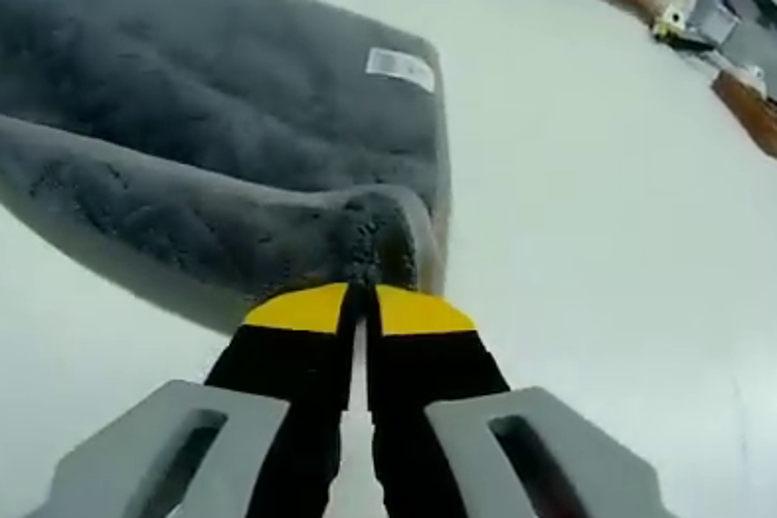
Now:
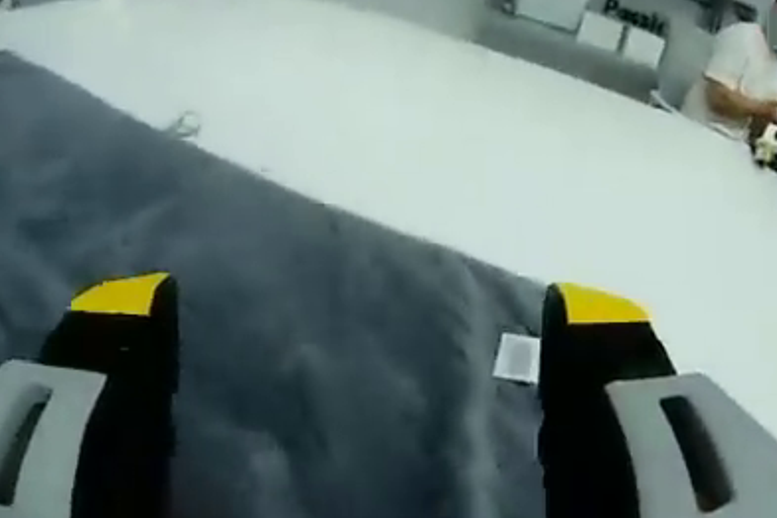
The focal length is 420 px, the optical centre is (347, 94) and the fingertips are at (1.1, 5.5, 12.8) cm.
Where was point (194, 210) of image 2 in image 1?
out of view
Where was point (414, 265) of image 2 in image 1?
[302, 9]
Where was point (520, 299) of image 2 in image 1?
[388, 33]
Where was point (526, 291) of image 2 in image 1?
[394, 31]
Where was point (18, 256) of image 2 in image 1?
[4, 0]
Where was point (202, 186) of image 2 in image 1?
out of view
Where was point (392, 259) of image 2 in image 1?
[284, 4]
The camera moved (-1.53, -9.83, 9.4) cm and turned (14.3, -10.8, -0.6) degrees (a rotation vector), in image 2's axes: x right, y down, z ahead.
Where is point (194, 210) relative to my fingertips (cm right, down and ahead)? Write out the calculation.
Same point in image 1: out of view, so can't triangulate
Depth by eye ≈ 26.9 cm
Right of the camera ≈ -10.5 cm
Down from the camera ≈ 8.0 cm
From the fingertips = (right, down, depth) - fingertips = (-10.5, 8.0, 26.9) - (1.1, 5.5, 12.8) = (-11.6, 2.5, 14.1) cm
If I closed now, would that point be between the fingertips? no
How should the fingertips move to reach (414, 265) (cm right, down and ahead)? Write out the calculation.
Same point in image 1: (302, 9)
Lens distortion: too large to triangulate
Depth by eye ≈ 25.8 cm
Right of the camera ≈ 4.4 cm
Down from the camera ≈ 11.3 cm
From the fingertips = (right, down, depth) - fingertips = (4.4, 11.3, 25.8) - (1.1, 5.5, 12.8) = (3.3, 5.8, 13.0) cm
If I closed now, would that point be between the fingertips? no
